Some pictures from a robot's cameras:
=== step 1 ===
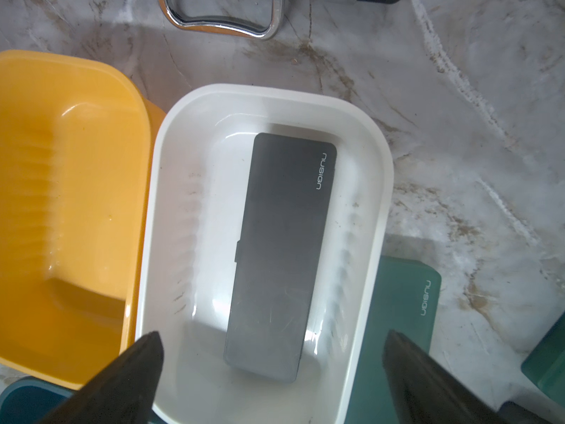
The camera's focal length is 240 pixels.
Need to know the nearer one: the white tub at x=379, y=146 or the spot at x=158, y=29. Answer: The white tub at x=379, y=146.
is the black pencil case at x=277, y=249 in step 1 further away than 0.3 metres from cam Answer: No.
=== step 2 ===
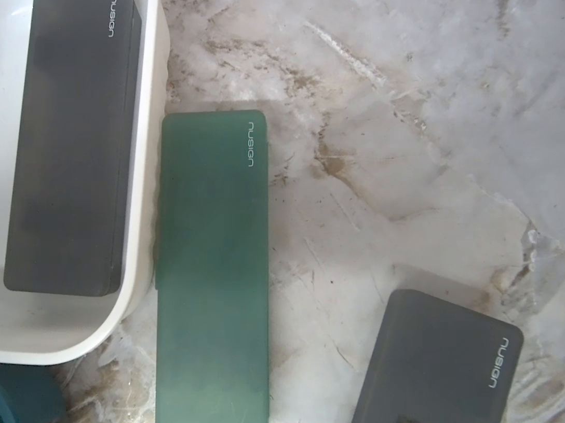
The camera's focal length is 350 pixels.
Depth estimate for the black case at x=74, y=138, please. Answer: Around 0.215 metres.
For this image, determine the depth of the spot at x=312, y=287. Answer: Around 0.238 metres.
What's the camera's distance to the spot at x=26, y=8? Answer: Around 0.251 metres.
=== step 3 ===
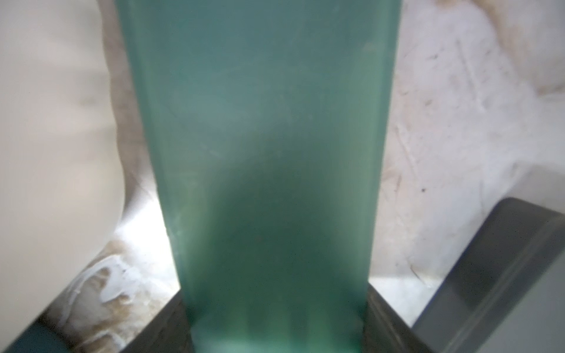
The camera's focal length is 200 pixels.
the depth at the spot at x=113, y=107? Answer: Around 0.075 metres.
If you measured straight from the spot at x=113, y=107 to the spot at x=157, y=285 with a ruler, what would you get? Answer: Around 0.081 metres.
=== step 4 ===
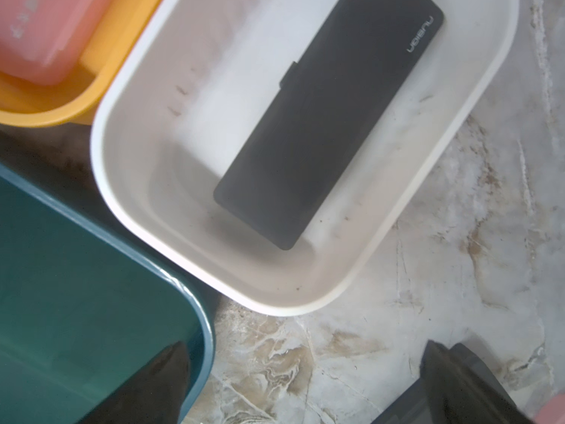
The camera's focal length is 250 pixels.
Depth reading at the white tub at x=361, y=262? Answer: Around 0.152 metres.
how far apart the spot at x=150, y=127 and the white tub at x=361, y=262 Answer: Around 0.152 metres.
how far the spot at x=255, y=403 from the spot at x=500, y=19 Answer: Around 0.324 metres.
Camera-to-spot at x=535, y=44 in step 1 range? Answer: Around 0.191 metres.
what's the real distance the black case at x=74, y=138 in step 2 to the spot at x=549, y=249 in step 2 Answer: Around 0.314 metres.
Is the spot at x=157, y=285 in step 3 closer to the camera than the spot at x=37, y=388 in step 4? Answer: Yes.
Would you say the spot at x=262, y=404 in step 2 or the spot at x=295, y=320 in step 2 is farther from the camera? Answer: The spot at x=295, y=320 in step 2.
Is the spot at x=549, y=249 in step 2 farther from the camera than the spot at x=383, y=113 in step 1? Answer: Yes.
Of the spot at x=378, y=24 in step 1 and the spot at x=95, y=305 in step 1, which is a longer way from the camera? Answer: The spot at x=95, y=305 in step 1.
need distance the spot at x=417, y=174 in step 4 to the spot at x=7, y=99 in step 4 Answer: Around 0.234 metres.
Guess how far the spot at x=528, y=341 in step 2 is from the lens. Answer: Around 0.239 metres.
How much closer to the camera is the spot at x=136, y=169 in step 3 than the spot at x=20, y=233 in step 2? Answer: 0.120 metres.
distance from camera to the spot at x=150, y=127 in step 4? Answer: Around 0.167 metres.
